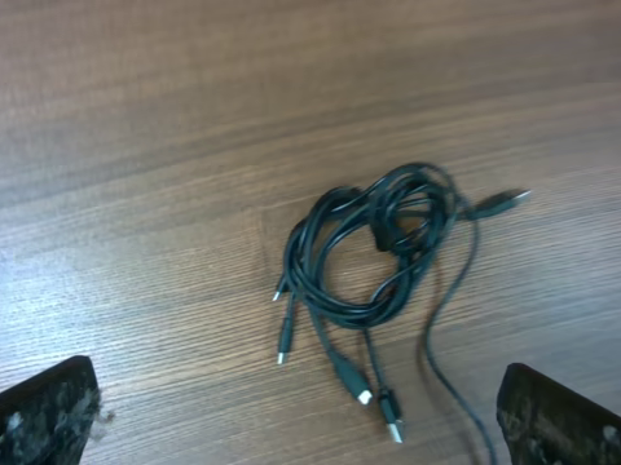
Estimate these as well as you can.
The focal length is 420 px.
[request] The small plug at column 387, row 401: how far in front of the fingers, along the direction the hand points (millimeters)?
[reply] 115 millimeters
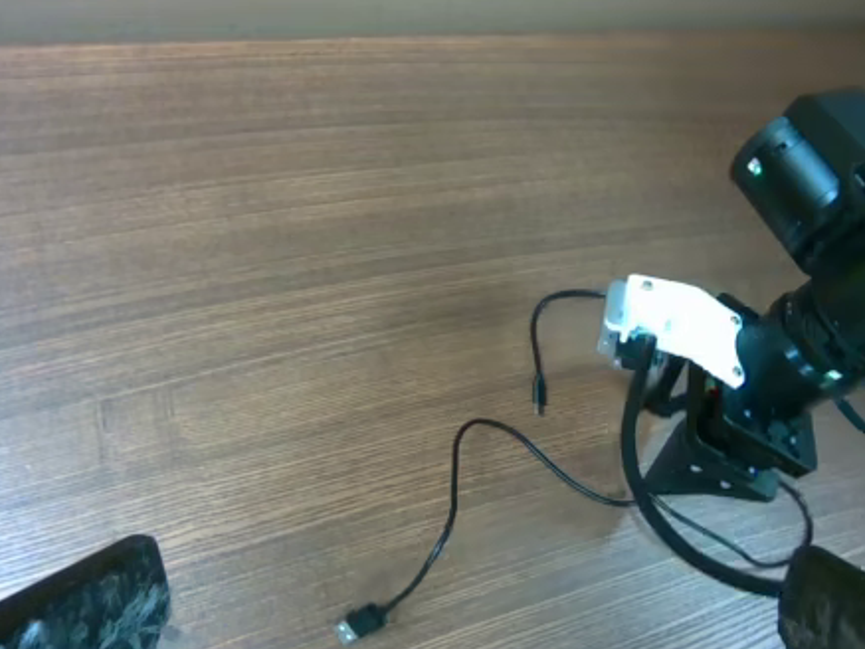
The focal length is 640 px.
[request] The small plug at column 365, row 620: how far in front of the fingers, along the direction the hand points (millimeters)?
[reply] 178 millimeters
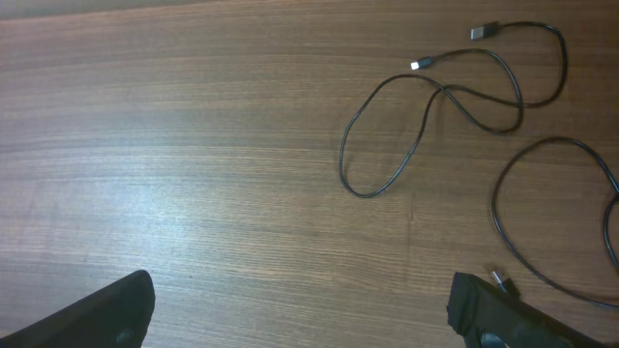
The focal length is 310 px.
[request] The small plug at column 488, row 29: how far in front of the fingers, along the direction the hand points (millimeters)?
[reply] 346 millimeters
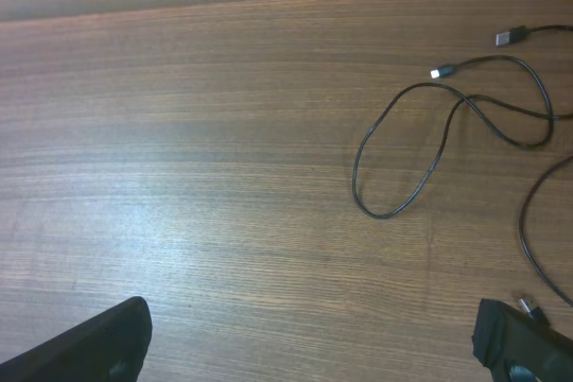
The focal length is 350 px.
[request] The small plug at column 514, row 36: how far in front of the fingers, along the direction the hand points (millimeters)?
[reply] 346 millimeters
